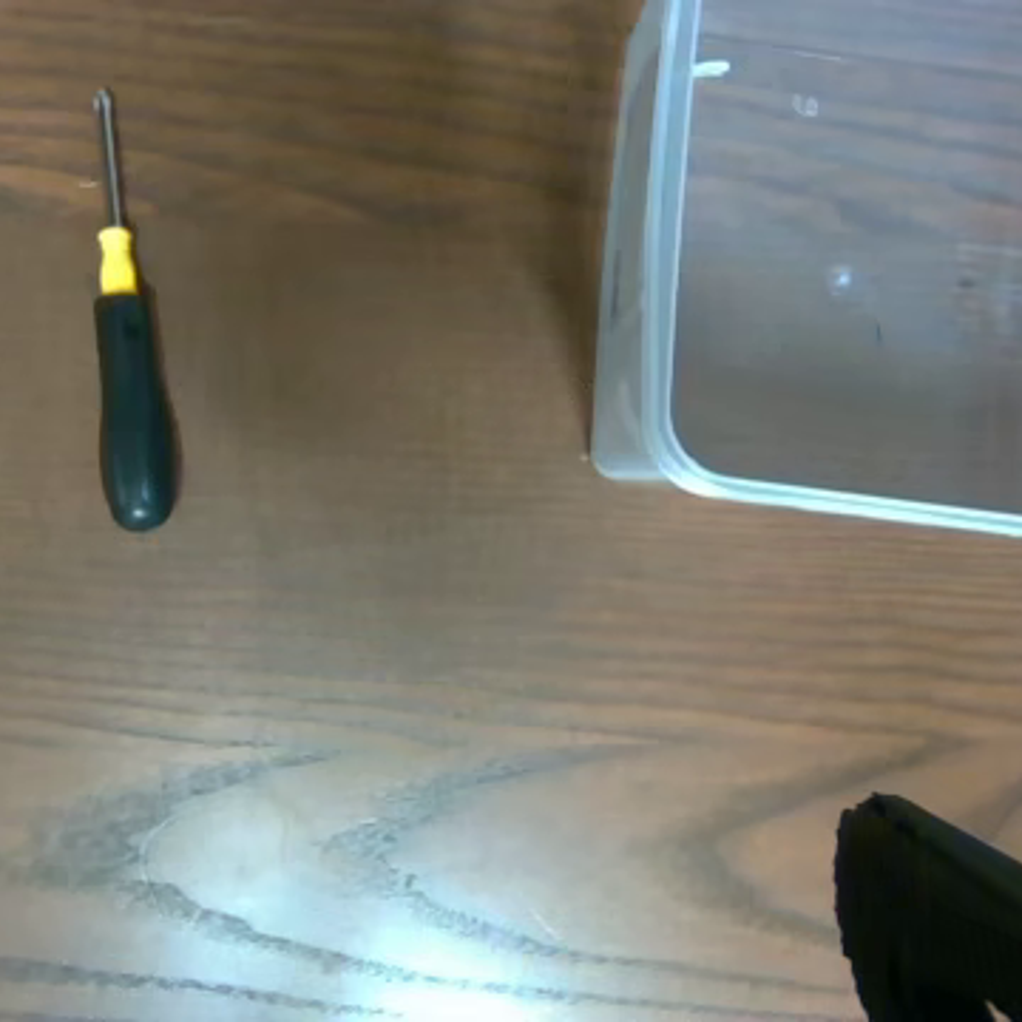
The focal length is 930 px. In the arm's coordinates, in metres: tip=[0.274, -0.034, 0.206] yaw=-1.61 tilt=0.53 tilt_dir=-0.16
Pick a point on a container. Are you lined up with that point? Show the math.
Container: pixel (949, 296)
Spot straight below the gripper: (342, 658)
Error right in the image ≈ 0.217 m
Error up in the image ≈ 0.130 m
Image right, in the arm's axes = (cos(yaw), sin(yaw)) = (cos(-1.61), sin(-1.61)) = (-0.039, -0.999)
Image up, in the arm's axes = (-sin(yaw), cos(yaw)) = (0.999, -0.039)
Move = error right × image right + error up × image up = 0.217 × (-0.039, -0.999) + 0.130 × (0.999, -0.039) = (0.121, -0.222) m
Target = tip + move = (0.274, -0.034) + (0.121, -0.222) = (0.395, -0.256) m
Distance to move = √(0.121² + (-0.222)²) = 0.253 m
Lined up (within 0.02 m)? 0.253 ≥ 0.02, so no
